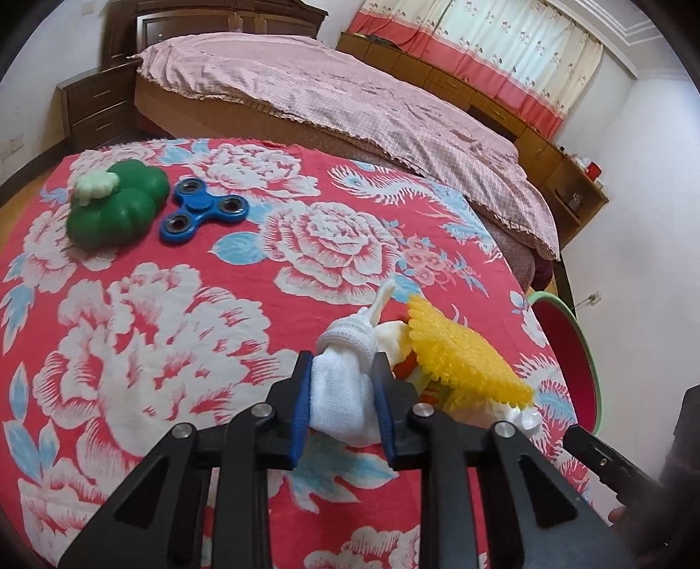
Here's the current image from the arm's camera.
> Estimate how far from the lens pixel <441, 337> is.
Around 5.1 in.
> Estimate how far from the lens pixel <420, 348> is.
Around 4.6 in.
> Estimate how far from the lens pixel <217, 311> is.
Around 5.7 in.
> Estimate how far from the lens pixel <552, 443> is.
Around 6.4 in.
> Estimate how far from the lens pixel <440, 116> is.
Around 43.3 in.
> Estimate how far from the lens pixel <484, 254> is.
Around 11.5 in.
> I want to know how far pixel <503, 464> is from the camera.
Around 2.0 in.
